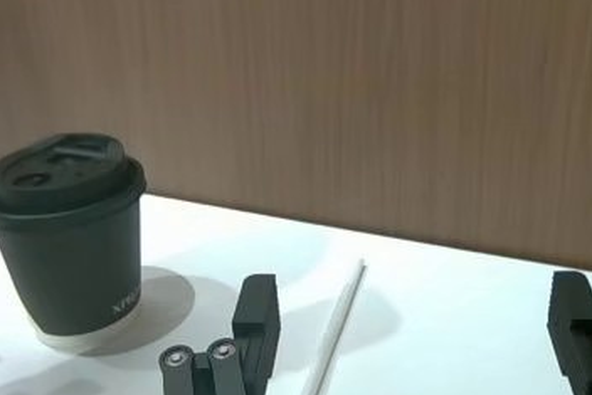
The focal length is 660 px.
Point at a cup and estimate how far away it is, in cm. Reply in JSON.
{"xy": [58, 202], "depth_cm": 34.1}
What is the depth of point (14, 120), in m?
0.60
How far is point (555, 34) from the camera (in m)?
0.42
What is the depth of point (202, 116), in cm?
53.0
